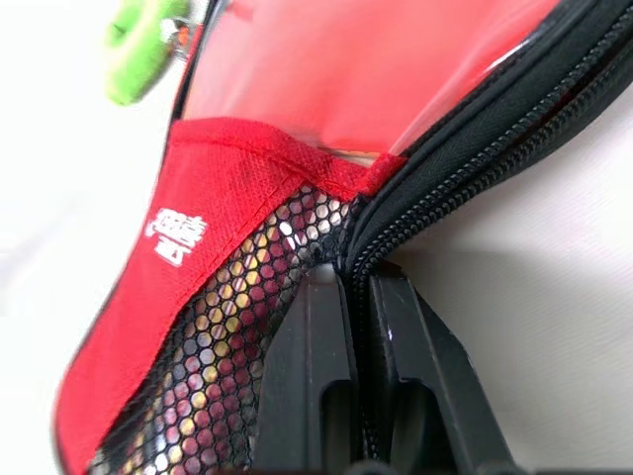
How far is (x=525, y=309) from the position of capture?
0.083m

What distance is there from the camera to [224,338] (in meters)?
0.095

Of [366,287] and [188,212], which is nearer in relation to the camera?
[366,287]

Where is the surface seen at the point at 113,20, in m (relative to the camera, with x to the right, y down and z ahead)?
(-0.125, -0.134, 0.232)

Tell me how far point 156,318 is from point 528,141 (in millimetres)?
98

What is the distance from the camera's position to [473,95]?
7.4 centimetres

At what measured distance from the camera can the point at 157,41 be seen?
0.217m

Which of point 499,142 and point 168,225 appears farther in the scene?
point 168,225

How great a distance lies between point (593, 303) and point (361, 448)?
0.056 m

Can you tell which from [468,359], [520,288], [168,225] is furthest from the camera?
[168,225]

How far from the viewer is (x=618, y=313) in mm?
76

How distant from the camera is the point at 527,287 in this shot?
0.084 meters

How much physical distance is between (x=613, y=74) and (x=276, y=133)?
74 mm

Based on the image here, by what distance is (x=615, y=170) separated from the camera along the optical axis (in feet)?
0.266

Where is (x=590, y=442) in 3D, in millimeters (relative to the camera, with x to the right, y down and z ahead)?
(53, 39, 73)

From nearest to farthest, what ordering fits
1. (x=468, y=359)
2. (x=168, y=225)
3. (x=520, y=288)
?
(x=468, y=359), (x=520, y=288), (x=168, y=225)

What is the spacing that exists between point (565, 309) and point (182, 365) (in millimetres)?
89

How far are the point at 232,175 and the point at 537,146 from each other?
72 mm

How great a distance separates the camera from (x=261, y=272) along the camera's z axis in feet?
0.318

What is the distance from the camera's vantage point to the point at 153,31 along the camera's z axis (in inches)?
8.49

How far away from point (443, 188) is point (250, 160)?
0.172 feet

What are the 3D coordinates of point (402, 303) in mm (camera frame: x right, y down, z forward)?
(16, 12, 71)
